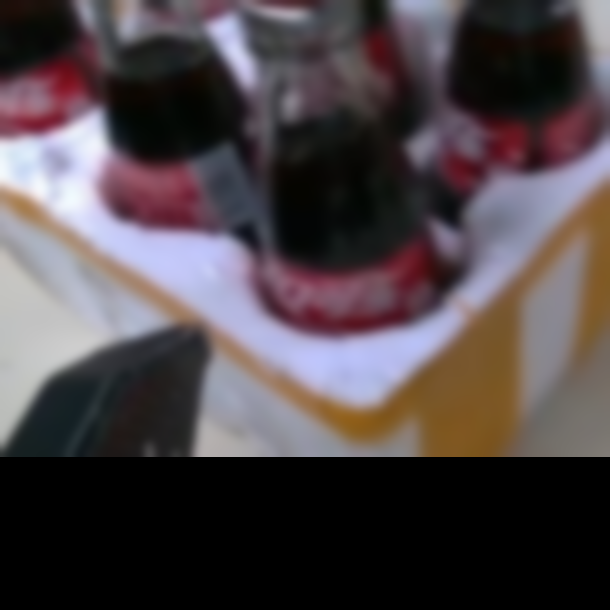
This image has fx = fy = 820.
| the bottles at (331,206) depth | 8.2 inches |
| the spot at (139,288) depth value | 10.2 inches |
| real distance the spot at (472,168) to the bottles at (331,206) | 2.9 inches |
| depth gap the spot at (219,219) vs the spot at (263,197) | 2.2 inches |
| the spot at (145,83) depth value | 10.0 inches |
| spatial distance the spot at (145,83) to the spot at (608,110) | 5.8 inches |
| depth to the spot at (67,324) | 15.0 inches |
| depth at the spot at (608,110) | 10.4 inches |
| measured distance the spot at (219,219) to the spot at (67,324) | 5.6 inches |
